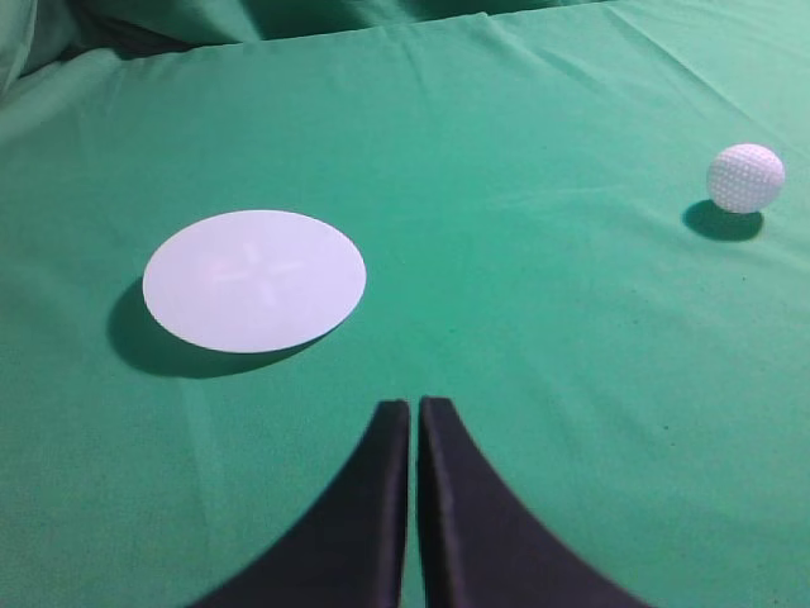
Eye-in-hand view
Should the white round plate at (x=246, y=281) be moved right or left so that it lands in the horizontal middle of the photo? right
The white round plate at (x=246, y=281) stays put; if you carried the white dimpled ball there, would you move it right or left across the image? left
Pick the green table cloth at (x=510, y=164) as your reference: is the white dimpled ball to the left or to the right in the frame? right
